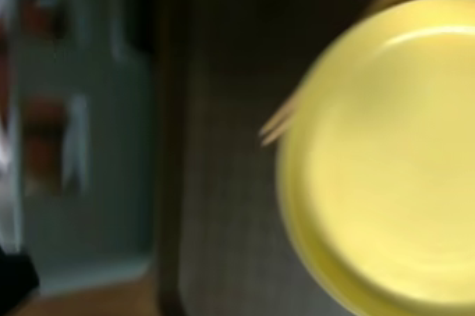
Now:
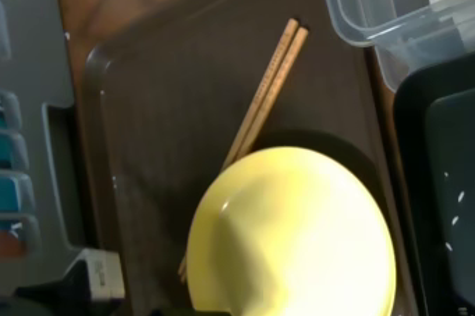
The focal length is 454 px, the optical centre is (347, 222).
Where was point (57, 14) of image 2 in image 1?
out of view
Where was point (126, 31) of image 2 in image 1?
out of view
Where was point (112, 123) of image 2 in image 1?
out of view
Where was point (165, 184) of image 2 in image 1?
[272, 1]
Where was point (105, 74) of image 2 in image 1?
out of view
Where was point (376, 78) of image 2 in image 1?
out of view
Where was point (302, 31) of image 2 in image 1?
out of view
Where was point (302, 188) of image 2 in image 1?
out of view
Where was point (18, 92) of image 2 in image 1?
out of view
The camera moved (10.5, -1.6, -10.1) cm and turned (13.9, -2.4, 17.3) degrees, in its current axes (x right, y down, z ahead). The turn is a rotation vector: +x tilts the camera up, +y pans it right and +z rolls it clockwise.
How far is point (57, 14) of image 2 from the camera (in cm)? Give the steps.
Same point in image 1: out of view, so can't triangulate
Depth by eye: about 48.2 cm
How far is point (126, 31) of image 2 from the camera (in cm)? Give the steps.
Same point in image 1: out of view, so can't triangulate
Depth by eye: about 43.0 cm
